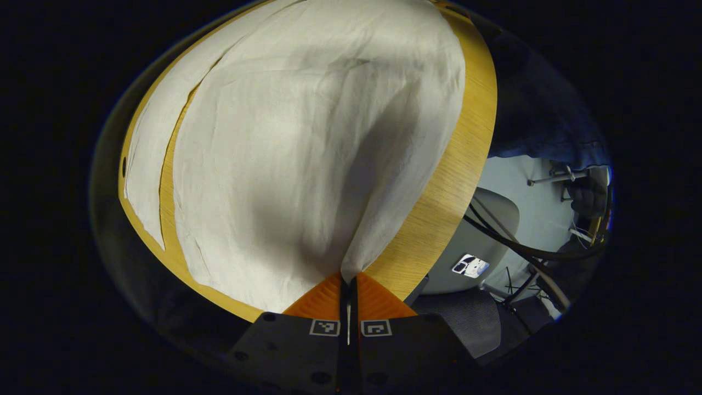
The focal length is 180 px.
- camera range to pixel (262, 89): 93 millimeters.
- range pixel (262, 89) to pixel (294, 238): 134 millimeters.
- pixel (415, 316) / pixel (278, 148) distance: 141 millimeters.
- sensor-to-pixel (415, 316) distance: 64 millimeters.
- nearer the camera, pixel (414, 272) or pixel (336, 73): Pixel (336, 73).
- pixel (294, 238) observed depth: 128 millimeters.
- pixel (278, 148) depth from viewpoint: 109 millimeters.
